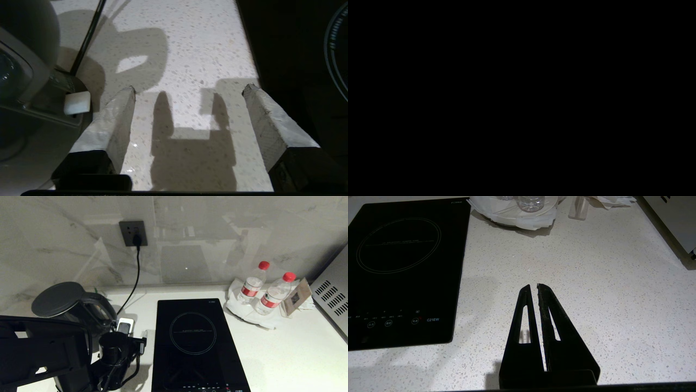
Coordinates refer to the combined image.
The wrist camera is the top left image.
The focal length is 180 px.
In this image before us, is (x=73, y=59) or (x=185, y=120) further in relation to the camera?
(x=73, y=59)

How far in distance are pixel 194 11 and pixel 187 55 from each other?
64 millimetres

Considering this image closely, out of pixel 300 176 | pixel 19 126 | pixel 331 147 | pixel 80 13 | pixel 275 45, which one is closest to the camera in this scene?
pixel 300 176

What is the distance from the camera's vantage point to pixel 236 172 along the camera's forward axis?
15.0 cm

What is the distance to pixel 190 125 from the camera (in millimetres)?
169

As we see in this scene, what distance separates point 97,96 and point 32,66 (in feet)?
0.401

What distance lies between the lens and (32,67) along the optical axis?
0.075 meters

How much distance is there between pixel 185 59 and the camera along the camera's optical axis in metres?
0.195

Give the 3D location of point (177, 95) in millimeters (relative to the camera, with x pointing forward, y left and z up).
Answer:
(181, -3, 5)

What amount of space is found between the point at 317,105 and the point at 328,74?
0.035 metres

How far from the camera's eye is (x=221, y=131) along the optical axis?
0.535 ft

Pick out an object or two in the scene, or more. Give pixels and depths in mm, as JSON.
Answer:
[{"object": "handle", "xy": [30, 78], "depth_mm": 82}]

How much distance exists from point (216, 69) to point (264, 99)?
0.089m

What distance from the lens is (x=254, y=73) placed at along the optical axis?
17.8 cm

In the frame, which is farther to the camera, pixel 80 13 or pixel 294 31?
pixel 80 13

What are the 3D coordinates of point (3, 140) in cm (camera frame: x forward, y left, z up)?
(10.2, 10.0, -2.4)

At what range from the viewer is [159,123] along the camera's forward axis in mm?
174

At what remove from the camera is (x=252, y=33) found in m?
0.190
